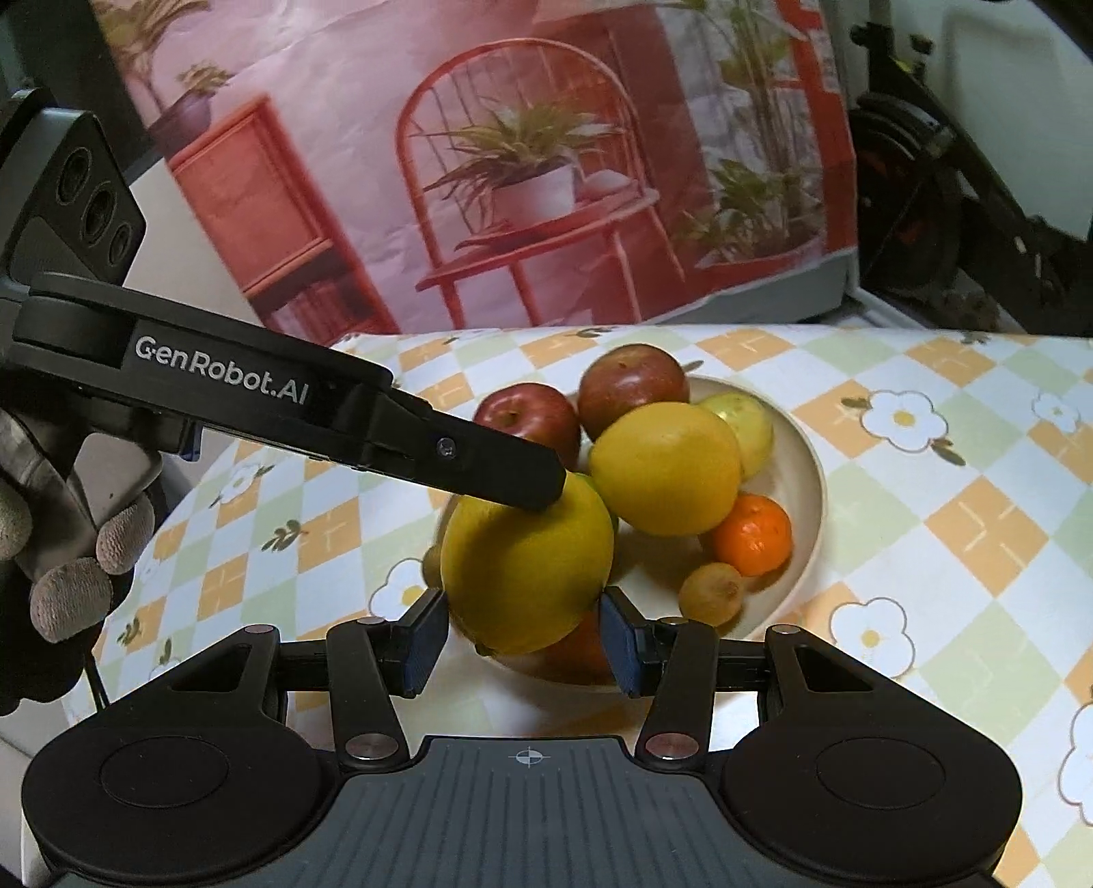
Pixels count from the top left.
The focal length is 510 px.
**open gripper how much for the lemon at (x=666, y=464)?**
6.2cm wide.

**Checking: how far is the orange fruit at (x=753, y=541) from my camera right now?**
I'd say 19.4cm.

